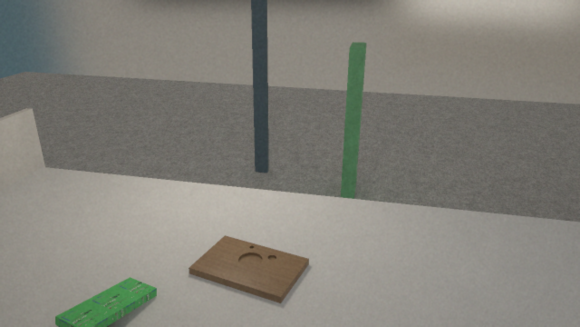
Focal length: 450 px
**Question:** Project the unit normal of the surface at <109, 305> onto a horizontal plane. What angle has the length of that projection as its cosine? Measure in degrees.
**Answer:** 80

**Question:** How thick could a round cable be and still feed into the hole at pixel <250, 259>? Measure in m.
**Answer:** 0.05

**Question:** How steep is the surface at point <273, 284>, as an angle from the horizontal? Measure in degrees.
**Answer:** 0

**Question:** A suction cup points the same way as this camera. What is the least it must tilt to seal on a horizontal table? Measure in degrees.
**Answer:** 67

